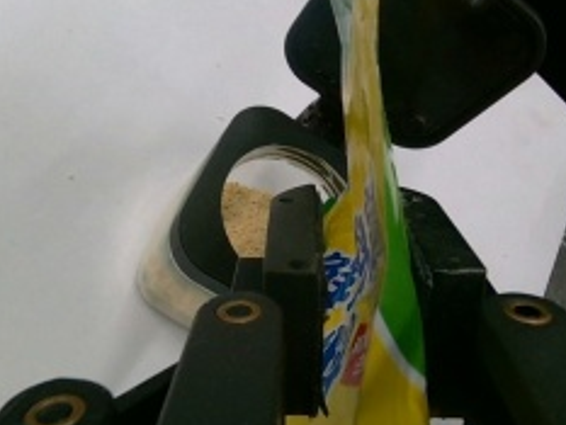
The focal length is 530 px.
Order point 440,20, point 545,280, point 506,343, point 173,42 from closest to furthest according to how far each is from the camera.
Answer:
1. point 506,343
2. point 440,20
3. point 173,42
4. point 545,280

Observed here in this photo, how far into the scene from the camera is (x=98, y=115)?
0.261 metres

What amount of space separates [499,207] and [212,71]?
0.212 m

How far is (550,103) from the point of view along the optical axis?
1.369 ft

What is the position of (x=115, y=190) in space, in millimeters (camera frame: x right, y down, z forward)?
(-80, -10, 253)

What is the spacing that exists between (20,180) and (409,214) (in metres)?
0.199

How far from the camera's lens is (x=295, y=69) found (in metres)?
0.202

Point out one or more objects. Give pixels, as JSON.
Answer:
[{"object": "clear jar", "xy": [251, 217]}]

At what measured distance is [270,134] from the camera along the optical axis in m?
0.202

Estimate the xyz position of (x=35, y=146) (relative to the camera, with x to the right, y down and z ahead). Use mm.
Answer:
(-113, -30, 243)

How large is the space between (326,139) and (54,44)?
0.491 feet

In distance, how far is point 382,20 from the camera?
0.572 feet

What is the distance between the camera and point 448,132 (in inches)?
7.91

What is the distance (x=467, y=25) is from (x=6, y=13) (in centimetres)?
21.6

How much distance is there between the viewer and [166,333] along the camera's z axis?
242mm

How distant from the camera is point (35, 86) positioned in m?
0.252

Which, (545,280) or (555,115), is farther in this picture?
(555,115)

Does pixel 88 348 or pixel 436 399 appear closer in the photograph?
pixel 436 399
